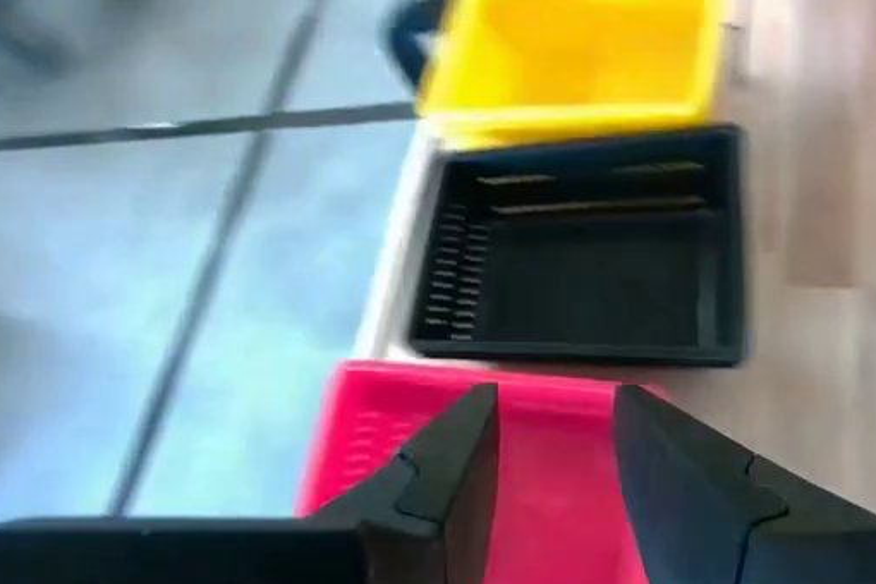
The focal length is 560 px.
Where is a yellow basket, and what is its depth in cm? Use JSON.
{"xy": [559, 69], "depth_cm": 38.6}
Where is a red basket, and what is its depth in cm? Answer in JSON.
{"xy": [564, 569], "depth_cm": 28.2}
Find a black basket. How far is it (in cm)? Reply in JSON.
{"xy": [583, 272], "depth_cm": 36.1}
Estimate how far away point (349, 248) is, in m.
1.632
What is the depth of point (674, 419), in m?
0.087
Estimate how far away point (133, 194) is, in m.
2.064
